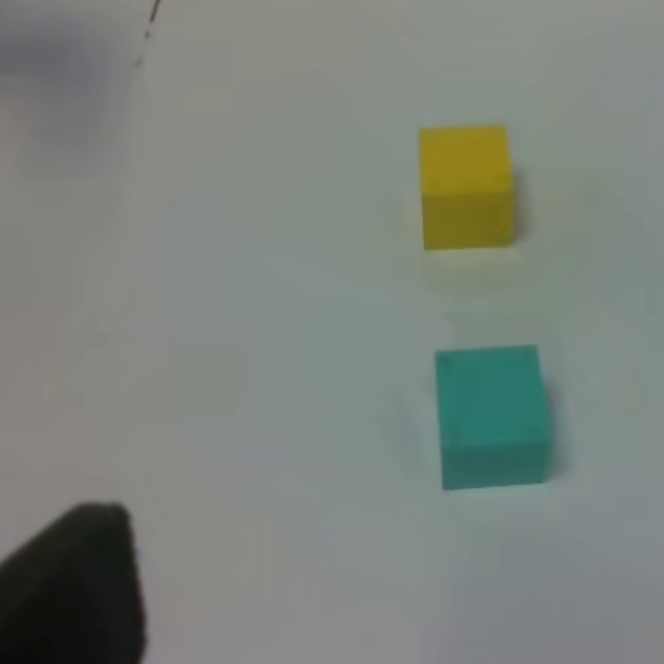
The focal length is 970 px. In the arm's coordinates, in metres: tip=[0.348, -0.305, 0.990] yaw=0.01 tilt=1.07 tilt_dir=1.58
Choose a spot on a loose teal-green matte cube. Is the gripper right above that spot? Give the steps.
Loose teal-green matte cube: pixel (492, 416)
Spot straight below the gripper: below the image
Error right in the image ≈ 0.023 m
Error up in the image ≈ 0.131 m
Image right, in the arm's axes = (cos(yaw), sin(yaw)) = (cos(0.01), sin(0.01)) = (1.000, 0.010)
Image up, in the arm's axes = (-sin(yaw), cos(yaw)) = (-0.010, 1.000)
Move = error right * image right + error up * image up = 0.023 * (1.000, 0.010) + 0.131 * (-0.010, 1.000) = (0.022, 0.131) m
Goal = tip + move = (0.348, -0.305) + (0.022, 0.131) = (0.370, -0.174) m
Distance to move = sqrt(0.022^2 + 0.131^2) = 0.133 m
Lined up (within 0.02 m)? 0.133 >= 0.02, so no
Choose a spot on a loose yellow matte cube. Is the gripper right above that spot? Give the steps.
Loose yellow matte cube: pixel (464, 188)
Spot straight below the gripper: below the image
Error right in the image ≈ 0.017 m
Error up in the image ≈ 0.239 m
Image right, in the arm's axes = (cos(yaw), sin(yaw)) = (cos(0.01), sin(0.01)) = (1.000, 0.010)
Image up, in the arm's axes = (-sin(yaw), cos(yaw)) = (-0.010, 1.000)
Move = error right * image right + error up * image up = 0.017 * (1.000, 0.010) + 0.239 * (-0.010, 1.000) = (0.015, 0.239) m
Goal = tip + move = (0.348, -0.305) + (0.015, 0.239) = (0.363, -0.066) m
Distance to move = sqrt(0.015^2 + 0.239^2) = 0.239 m
Lined up (within 0.02 m)? 0.239 >= 0.02, so no
